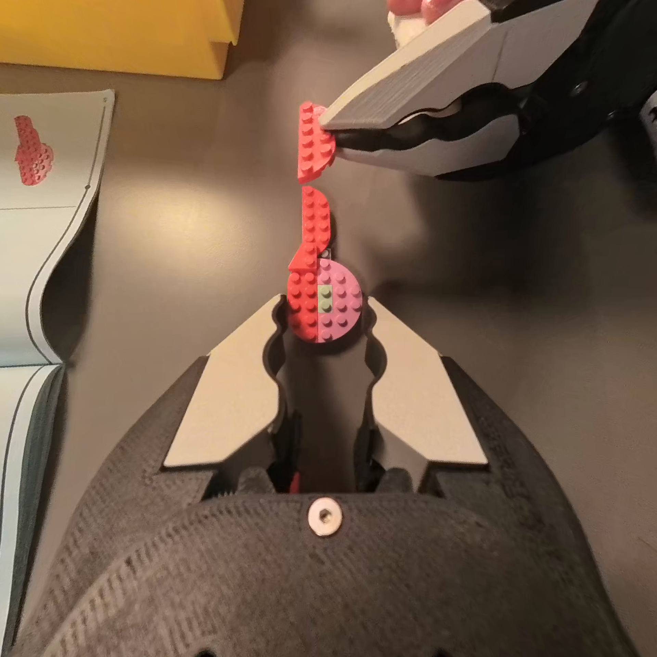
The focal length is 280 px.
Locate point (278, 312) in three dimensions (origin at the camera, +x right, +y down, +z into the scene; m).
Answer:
(-0.022, -0.007, 0.124)

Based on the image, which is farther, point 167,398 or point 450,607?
point 167,398

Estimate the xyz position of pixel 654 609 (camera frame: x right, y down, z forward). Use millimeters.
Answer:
(142, 122, 120)

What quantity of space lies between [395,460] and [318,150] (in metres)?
0.119

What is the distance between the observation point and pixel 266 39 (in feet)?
0.680

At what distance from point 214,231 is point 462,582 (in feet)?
0.587

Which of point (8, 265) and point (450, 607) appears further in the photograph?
point (8, 265)

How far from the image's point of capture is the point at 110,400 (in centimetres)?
13.8

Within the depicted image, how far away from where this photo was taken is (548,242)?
0.167 m

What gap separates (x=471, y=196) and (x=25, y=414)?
0.862 ft

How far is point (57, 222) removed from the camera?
156 mm

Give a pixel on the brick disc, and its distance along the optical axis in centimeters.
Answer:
[325,302], 14.6 centimeters

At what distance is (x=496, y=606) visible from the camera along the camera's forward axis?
0.133 feet

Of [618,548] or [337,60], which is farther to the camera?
[337,60]

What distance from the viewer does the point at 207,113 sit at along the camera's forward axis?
18.8cm

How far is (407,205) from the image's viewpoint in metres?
0.172

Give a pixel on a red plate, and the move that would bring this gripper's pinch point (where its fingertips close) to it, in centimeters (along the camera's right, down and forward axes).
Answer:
[312,149], offset (-0.7, -6.0, -3.6)

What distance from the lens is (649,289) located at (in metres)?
0.161

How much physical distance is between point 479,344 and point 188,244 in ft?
0.572
